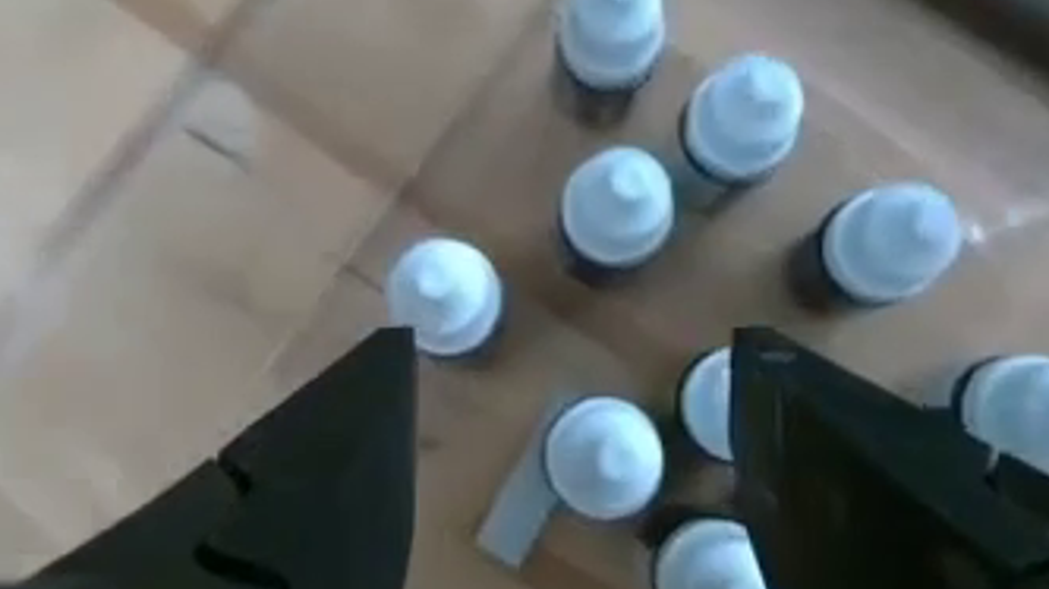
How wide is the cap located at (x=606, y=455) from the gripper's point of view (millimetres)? That'd be about 18 mm.
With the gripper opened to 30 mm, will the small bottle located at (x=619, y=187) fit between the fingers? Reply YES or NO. YES
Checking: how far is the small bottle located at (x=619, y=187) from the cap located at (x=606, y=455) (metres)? I get 0.040 m.
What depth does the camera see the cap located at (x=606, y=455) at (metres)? Depth: 0.151 m.
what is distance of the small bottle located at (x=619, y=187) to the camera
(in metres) Its depth is about 0.158 m.
